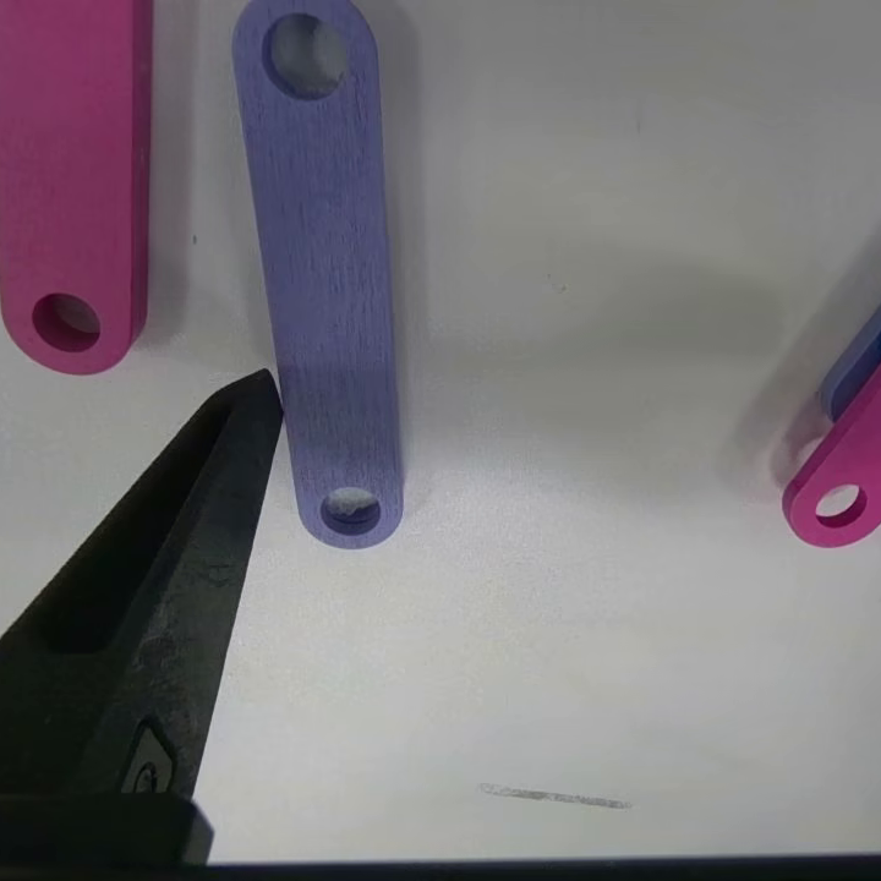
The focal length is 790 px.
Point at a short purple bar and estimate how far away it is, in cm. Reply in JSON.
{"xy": [323, 271], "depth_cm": 11.3}
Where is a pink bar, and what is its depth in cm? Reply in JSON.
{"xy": [65, 182], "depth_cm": 10.3}
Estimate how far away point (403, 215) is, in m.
0.12
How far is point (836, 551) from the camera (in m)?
0.16
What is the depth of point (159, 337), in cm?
12.2
